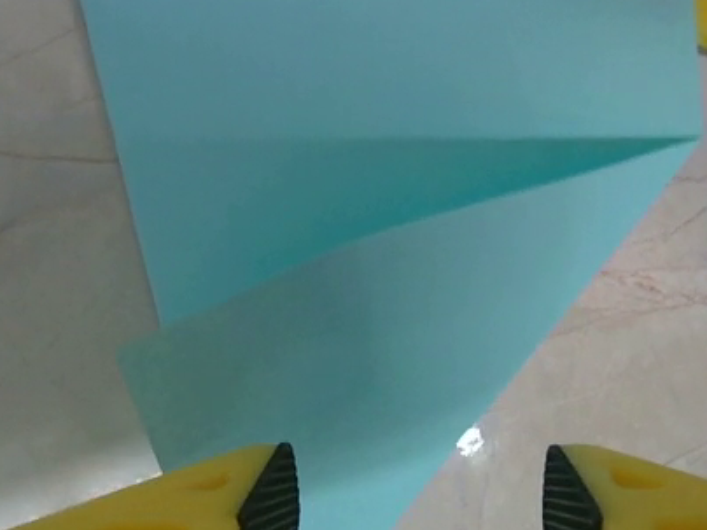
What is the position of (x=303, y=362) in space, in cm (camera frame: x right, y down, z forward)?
(-1.0, 1.9, 13.9)

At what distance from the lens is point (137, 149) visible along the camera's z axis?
0.12 meters

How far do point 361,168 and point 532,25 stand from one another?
0.04m

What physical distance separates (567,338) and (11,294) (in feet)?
0.39

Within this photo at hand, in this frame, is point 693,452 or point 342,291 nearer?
point 342,291

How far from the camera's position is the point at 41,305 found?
0.396ft

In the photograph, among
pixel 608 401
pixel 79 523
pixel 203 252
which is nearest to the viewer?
pixel 79 523

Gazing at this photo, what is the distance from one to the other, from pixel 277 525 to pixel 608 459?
0.133 ft

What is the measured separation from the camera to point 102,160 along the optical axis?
0.398 ft

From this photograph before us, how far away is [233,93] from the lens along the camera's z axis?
4.96 inches

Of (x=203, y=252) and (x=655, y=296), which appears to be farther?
(x=655, y=296)

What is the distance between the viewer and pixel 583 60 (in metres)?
0.12

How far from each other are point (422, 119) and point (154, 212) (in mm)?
51

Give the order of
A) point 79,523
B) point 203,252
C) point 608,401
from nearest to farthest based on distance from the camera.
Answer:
point 79,523 → point 203,252 → point 608,401

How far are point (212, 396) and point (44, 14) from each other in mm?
73

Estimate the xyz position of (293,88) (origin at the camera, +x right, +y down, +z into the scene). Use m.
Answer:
(-0.011, -0.033, 0.127)

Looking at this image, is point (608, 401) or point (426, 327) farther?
point (608, 401)

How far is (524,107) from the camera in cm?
12.2

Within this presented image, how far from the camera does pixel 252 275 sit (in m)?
0.13

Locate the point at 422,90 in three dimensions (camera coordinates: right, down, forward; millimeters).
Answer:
(13, -33, 126)

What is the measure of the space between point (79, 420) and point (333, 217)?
57mm

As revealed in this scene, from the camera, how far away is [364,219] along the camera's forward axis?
0.13 meters

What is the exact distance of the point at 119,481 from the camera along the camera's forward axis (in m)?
0.13
